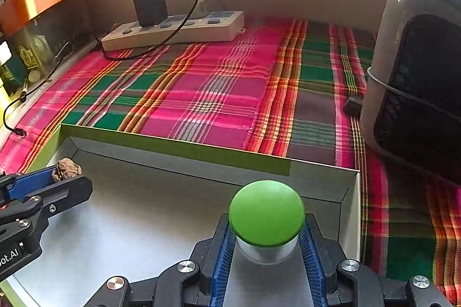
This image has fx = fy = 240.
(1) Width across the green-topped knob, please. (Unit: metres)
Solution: 0.034 m.
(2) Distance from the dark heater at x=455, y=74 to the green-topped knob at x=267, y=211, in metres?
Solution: 0.126 m.
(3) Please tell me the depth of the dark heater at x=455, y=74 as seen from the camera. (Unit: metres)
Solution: 0.094 m.
